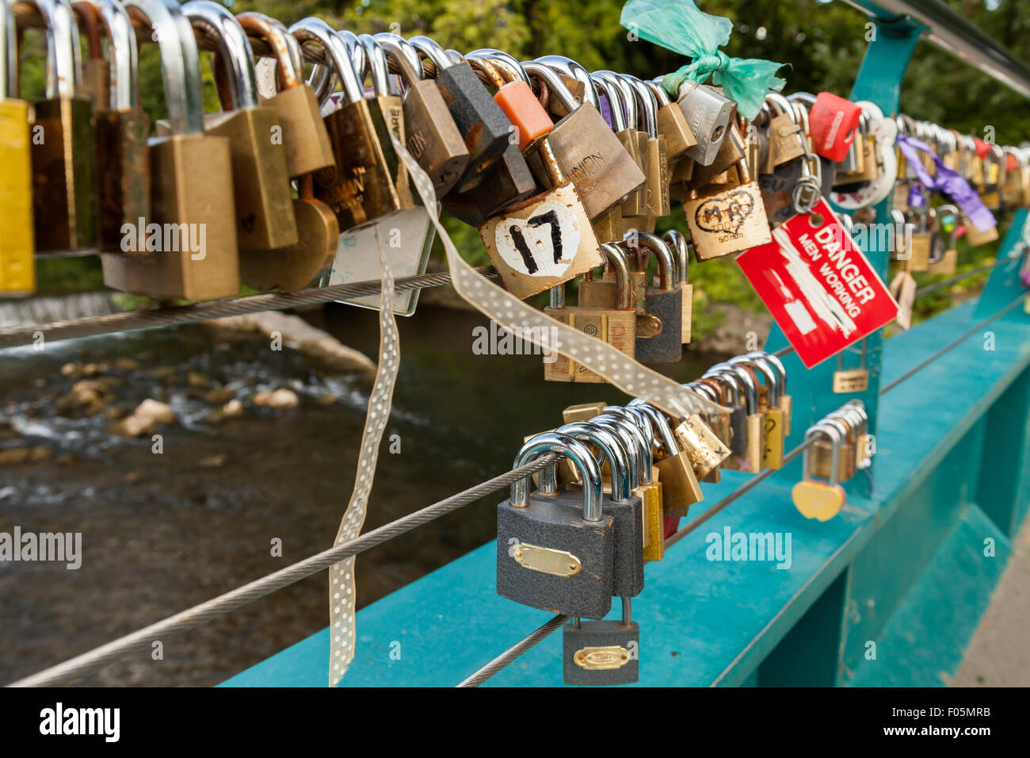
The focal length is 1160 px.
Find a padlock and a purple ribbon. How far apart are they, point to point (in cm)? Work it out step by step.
Padlock: pixel (356, 143), depth ≈ 48.9 cm
Purple ribbon: pixel (947, 182), depth ≈ 108.8 cm
Offset in the image plane ≈ 47.9 cm
Depth offset = 108.8 - 48.9 = 59.9 cm
Straight-line distance = √(offset in the image plane² + depth offset²) = √(47.9² + 59.9²) = 76.7 cm
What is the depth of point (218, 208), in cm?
44.7
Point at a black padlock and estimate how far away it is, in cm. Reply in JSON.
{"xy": [555, 537], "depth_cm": 60.2}
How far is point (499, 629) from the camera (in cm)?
78.0
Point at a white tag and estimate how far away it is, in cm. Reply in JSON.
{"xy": [397, 250], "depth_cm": 55.5}
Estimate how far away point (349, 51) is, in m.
0.50
